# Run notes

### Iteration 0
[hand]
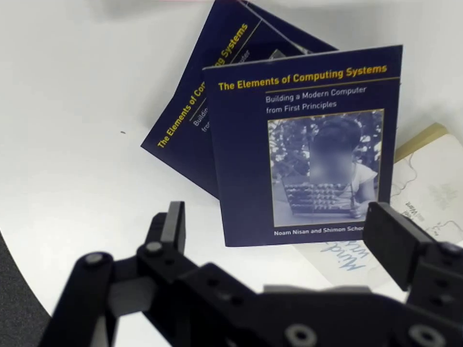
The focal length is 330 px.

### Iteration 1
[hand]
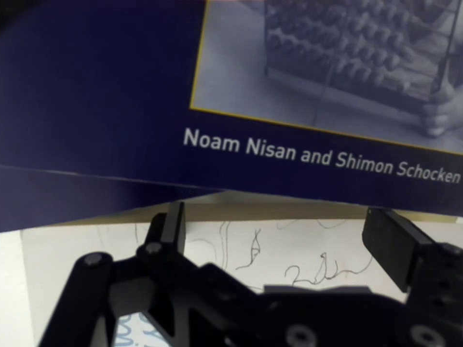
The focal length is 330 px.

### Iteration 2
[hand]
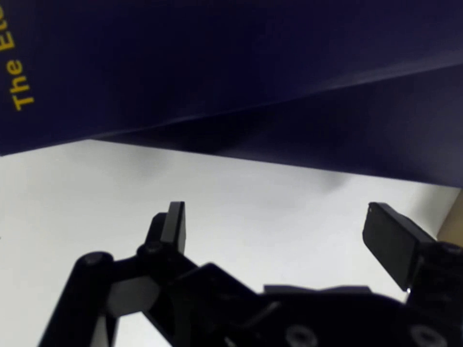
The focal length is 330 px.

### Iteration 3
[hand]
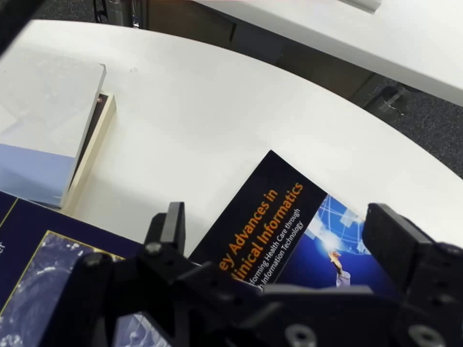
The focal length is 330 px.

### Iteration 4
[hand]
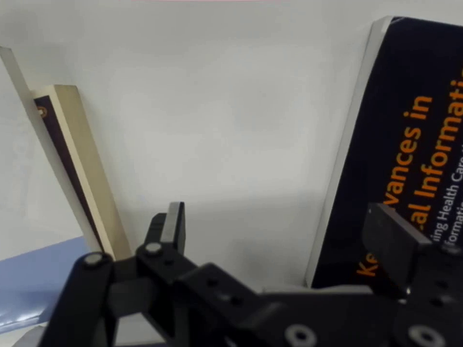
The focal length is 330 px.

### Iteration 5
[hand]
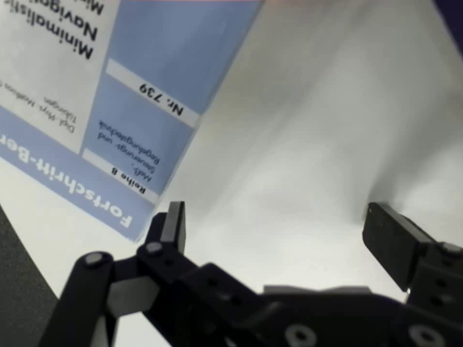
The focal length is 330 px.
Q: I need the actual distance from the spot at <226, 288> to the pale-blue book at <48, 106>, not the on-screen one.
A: Approximately 11.5 cm.
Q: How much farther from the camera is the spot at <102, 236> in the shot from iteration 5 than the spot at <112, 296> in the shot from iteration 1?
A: 12.8 cm.
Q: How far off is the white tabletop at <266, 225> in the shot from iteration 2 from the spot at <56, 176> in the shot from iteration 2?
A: Approximately 12.5 cm.
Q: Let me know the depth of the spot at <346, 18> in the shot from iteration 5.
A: Approximately 12.5 cm.
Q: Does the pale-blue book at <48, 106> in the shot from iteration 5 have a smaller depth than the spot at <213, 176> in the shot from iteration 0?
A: Yep.
